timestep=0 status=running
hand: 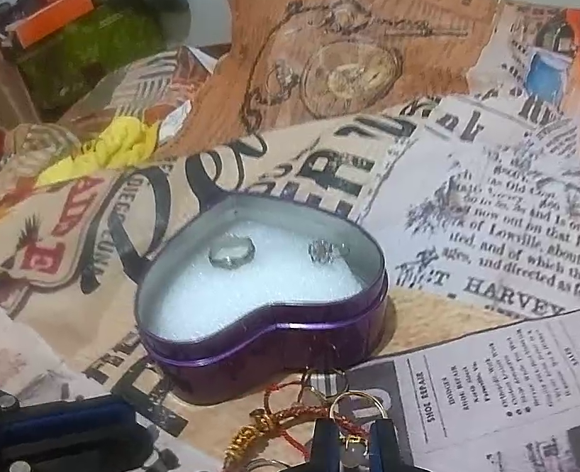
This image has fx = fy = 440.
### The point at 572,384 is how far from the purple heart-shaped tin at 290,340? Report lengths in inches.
The distance is about 4.5 inches.

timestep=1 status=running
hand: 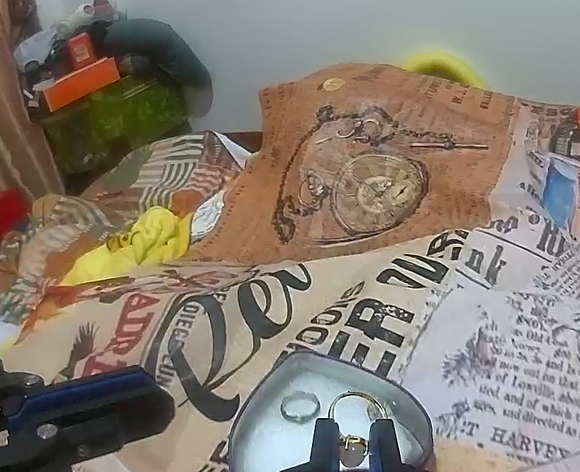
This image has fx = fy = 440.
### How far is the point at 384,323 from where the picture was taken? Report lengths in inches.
11.2 inches, roughly.

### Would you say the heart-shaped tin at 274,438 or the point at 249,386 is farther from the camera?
It's the point at 249,386.

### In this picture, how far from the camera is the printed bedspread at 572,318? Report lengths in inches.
The camera is 10.1 inches from the printed bedspread at 572,318.

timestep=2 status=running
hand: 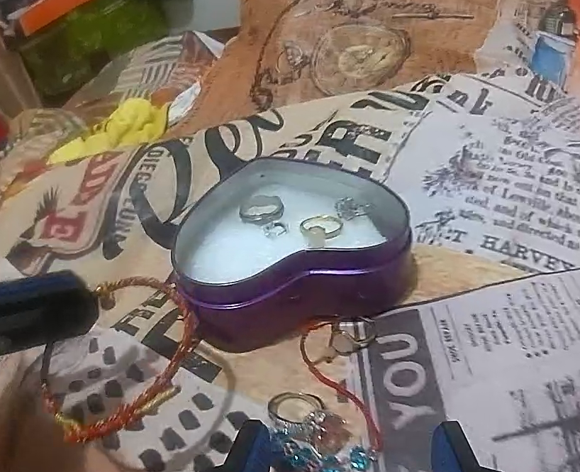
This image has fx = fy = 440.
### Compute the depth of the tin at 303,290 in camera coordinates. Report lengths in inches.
Roughly 6.7 inches.

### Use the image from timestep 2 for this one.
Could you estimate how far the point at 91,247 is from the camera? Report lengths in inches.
Around 11.3 inches.

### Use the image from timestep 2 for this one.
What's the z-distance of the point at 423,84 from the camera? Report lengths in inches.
The camera is 13.9 inches from the point at 423,84.

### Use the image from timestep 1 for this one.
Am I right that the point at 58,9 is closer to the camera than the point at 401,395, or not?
no

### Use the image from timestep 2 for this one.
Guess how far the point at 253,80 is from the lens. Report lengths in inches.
Roughly 22.8 inches from the viewpoint.

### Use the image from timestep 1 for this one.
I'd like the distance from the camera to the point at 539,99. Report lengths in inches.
The depth is 46.5 inches.

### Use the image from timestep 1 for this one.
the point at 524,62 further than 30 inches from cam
yes

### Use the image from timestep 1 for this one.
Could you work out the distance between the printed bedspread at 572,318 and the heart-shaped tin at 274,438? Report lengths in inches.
8.6 inches

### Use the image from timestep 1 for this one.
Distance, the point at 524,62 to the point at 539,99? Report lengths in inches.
5.1 inches or so.

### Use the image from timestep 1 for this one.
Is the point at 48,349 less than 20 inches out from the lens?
yes

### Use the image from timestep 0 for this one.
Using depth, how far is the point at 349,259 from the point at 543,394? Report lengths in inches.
Best guess: 3.8 inches.

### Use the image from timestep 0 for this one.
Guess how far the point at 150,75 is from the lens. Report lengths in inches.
It's about 40.1 inches away.

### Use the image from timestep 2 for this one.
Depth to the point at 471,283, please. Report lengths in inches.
I'd estimate 7.2 inches.

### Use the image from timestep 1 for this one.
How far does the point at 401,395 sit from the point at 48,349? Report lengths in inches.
The distance is about 12.5 inches.

